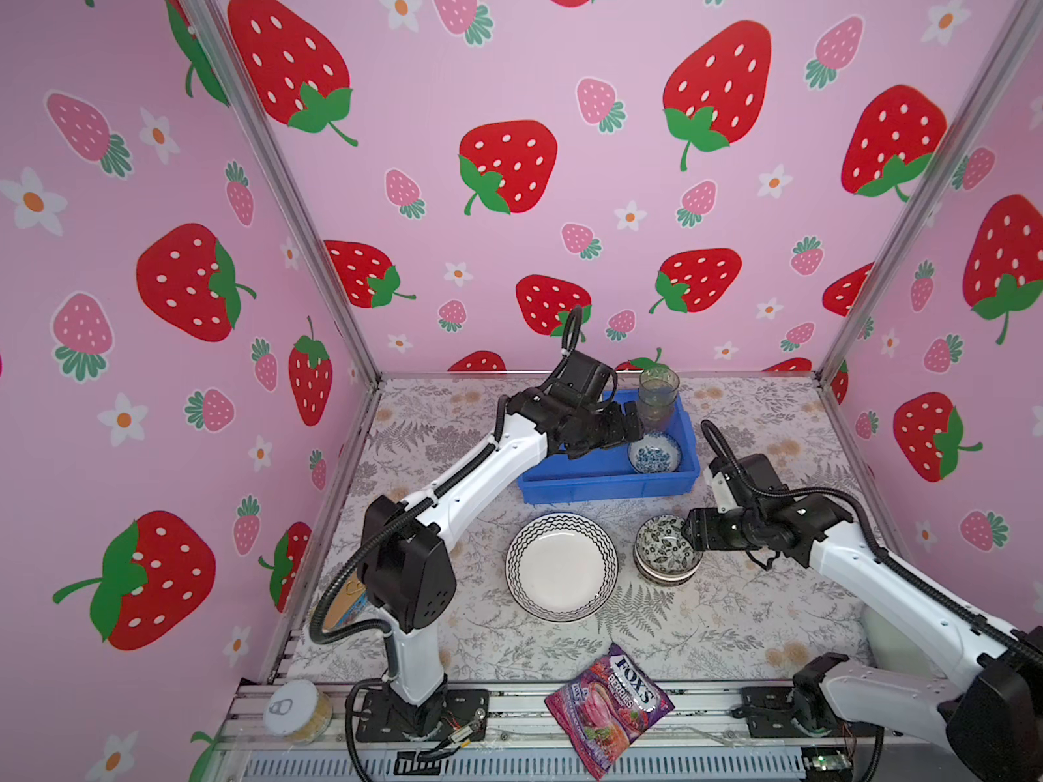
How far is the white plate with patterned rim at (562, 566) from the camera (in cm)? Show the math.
Physical span ≈ 20.3 cm
Opposite edges: (522, 606), (601, 527)
Span in pixels = √((601 − 522)² + (606 − 527)²) = 112 px
Focal length ≈ 480 px
Distance from the camera = focal length × physical span ÷ span in pixels = 480 × 20.3 ÷ 112 = 87.0 cm
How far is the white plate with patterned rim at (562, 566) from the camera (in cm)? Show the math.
Physical span ≈ 20.6 cm
Opposite edges: (522, 527), (601, 606)
Span in pixels = √((601 − 522)² + (606 − 527)²) = 112 px
Distance from the camera = focal length × physical span ÷ span in pixels = 480 × 20.6 ÷ 112 = 88.3 cm
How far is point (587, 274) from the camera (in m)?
1.057
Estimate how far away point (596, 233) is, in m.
0.990
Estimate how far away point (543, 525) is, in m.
0.928
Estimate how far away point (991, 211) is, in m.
0.780
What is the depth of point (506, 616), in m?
0.862
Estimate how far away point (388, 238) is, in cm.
98.9
